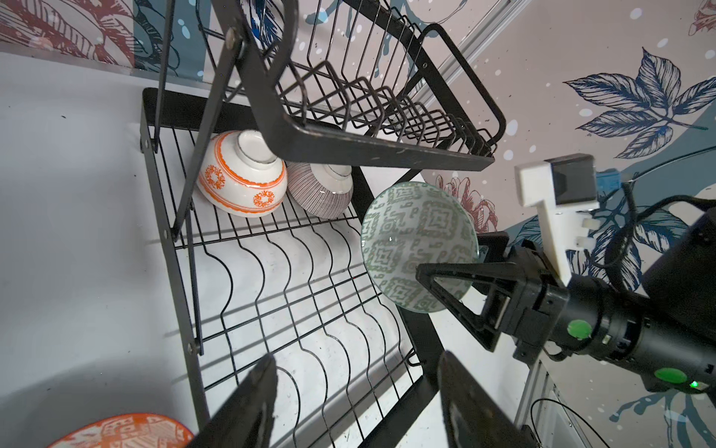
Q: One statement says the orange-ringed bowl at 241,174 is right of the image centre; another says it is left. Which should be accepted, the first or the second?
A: the second
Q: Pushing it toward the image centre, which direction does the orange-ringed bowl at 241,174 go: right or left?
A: right
